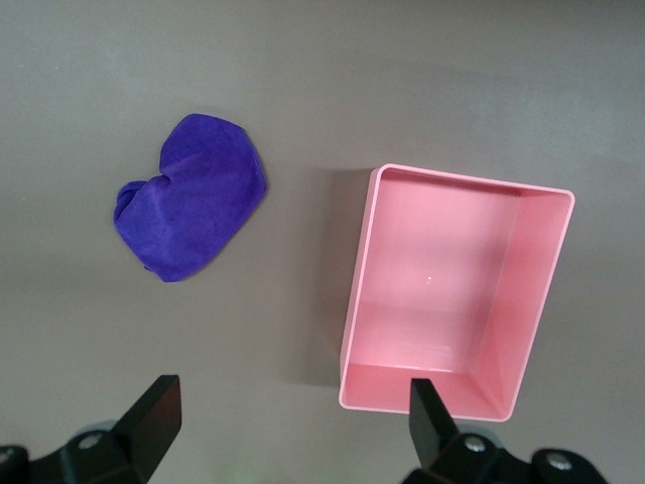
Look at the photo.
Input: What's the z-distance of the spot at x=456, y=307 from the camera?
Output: 23.3 inches
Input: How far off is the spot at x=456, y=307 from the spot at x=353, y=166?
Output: 10.4 inches
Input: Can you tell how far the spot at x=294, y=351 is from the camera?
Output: 23.7 inches
